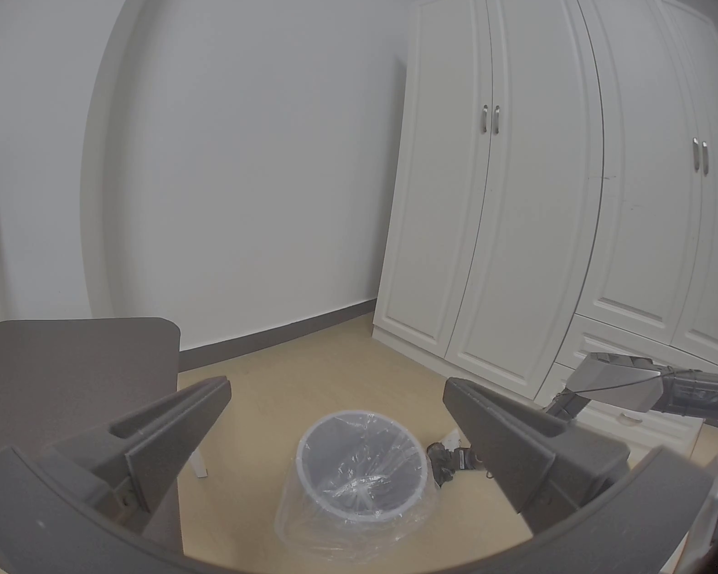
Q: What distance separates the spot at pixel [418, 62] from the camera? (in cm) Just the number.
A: 78.0
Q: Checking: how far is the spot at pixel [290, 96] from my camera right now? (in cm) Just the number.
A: 69.4
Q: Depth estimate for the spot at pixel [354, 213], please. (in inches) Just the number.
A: 45.6
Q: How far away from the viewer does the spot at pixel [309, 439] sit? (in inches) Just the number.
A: 15.1
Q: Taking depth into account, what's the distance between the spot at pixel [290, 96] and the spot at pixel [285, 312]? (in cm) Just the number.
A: 90.0
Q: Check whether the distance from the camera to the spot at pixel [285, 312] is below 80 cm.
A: No.
